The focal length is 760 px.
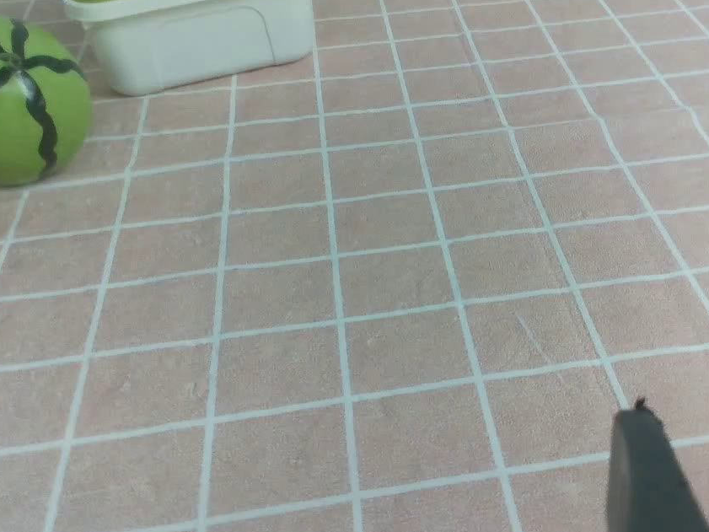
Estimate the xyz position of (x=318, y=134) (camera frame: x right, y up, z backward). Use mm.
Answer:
(-19, 69, -410)

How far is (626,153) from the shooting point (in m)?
0.359

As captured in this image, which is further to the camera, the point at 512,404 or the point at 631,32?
the point at 631,32

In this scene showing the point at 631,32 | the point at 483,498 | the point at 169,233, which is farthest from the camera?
the point at 631,32

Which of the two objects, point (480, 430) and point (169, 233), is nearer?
point (480, 430)

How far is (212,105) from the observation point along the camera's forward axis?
0.448 metres

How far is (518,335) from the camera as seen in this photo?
281mm

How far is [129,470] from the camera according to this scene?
266mm

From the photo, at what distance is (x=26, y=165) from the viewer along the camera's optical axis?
386 millimetres

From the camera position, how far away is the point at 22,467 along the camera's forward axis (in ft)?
0.900

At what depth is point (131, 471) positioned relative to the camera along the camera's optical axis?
0.870ft

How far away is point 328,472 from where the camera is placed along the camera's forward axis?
25.1cm

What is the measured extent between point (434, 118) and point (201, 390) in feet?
0.647

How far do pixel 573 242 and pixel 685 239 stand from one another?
0.151 ft

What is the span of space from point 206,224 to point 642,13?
0.302 m

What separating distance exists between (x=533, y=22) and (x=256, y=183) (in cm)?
21.5

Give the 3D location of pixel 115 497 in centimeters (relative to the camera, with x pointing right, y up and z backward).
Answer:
(-7.7, -7.5, -25.9)

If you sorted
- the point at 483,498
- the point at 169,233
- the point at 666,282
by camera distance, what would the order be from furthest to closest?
the point at 169,233
the point at 666,282
the point at 483,498

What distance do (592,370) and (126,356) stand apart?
17.7cm

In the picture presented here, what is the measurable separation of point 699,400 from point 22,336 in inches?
10.27

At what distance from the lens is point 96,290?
0.339 m

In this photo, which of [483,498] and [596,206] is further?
[596,206]

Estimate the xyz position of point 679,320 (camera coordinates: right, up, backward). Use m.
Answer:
(0.121, -0.020, -0.274)
